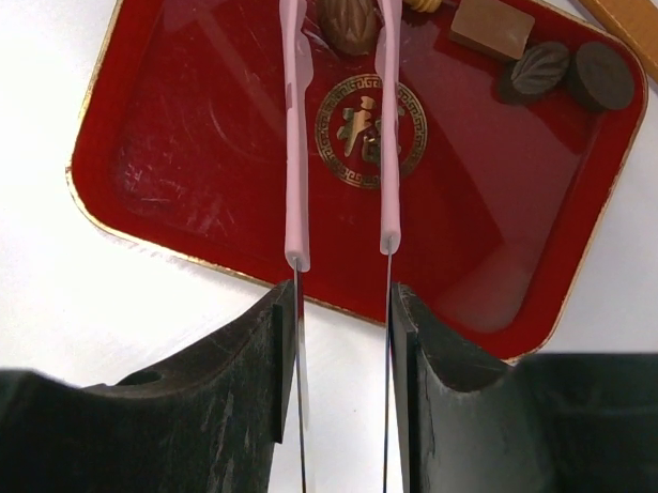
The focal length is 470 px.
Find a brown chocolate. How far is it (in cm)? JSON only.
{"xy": [491, 27], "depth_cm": 21.5}
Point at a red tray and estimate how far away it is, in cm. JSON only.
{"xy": [509, 167], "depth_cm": 23.8}
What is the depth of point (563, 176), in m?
0.242
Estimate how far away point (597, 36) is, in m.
0.221
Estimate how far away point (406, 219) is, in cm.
23.5
